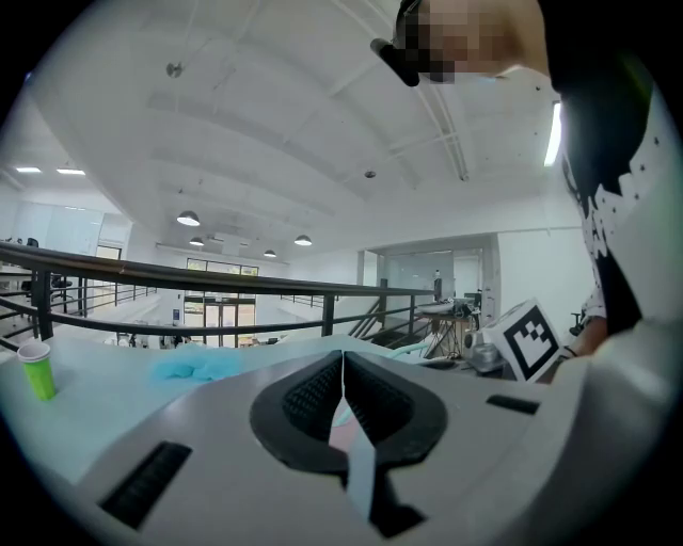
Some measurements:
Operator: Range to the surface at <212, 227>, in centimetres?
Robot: 552.5 centimetres
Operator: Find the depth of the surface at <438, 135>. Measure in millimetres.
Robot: 2132 millimetres
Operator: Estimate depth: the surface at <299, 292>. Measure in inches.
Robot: 32.7 inches
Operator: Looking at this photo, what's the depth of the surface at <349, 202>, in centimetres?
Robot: 507.9 centimetres
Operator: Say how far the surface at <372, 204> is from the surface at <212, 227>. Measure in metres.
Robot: 6.274 metres
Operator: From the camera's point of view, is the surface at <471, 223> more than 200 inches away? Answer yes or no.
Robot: no
